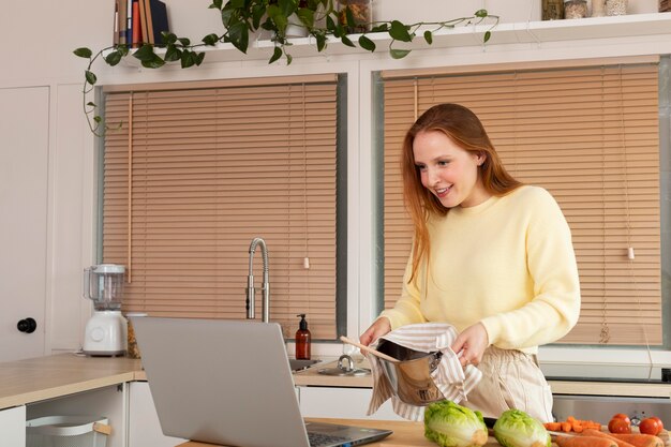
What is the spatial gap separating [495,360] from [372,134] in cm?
172

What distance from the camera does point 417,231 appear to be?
85.4 inches

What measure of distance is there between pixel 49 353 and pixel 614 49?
255 cm

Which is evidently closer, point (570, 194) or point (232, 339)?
point (232, 339)

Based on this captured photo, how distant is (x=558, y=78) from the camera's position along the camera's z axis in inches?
135

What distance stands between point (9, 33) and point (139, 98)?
0.68m

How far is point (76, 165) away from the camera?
3861mm

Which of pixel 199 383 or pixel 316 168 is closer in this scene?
pixel 199 383

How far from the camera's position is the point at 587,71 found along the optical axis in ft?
11.2

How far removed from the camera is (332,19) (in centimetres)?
348

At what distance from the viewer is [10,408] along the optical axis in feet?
8.10

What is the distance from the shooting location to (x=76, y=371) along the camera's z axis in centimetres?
309

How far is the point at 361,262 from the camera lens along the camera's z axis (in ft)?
11.7

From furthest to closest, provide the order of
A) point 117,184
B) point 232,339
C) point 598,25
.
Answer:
point 117,184
point 598,25
point 232,339

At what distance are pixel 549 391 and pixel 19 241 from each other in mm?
2599

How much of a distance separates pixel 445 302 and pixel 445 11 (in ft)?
5.67

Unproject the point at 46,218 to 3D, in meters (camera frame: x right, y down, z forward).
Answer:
(-1.22, -0.02, 3.88)

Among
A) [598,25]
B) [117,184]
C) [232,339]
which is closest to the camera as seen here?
[232,339]

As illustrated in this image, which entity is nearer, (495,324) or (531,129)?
(495,324)

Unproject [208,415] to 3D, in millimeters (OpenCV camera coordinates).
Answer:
(-240, 363, 1739)

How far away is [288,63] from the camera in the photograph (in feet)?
11.2

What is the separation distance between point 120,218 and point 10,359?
0.77m

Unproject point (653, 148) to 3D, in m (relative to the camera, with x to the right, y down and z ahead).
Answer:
(1.15, -0.27, 3.34)
